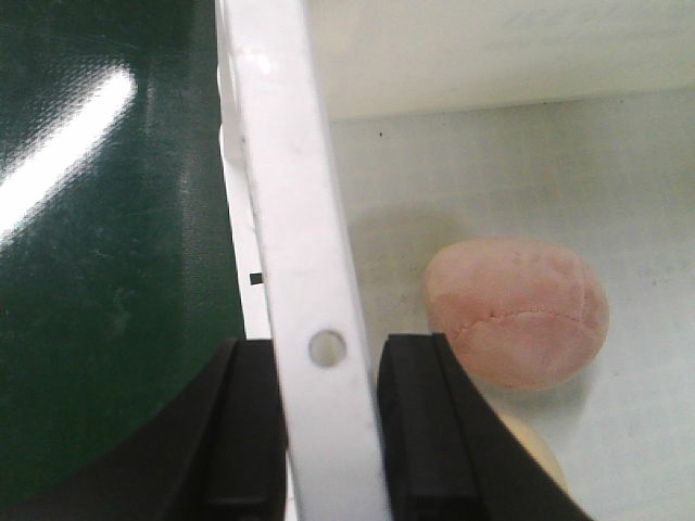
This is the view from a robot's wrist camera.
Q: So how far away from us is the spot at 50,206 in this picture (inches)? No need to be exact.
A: I'd say 12 in.
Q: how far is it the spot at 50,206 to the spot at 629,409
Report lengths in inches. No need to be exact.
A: Looks like 14 in.
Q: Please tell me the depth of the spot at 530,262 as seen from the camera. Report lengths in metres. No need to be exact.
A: It's 0.27 m away.
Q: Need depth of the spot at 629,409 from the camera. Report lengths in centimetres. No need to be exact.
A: 32 cm or so.
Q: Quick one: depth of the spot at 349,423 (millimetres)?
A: Roughly 85 mm.
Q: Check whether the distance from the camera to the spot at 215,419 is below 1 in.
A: no
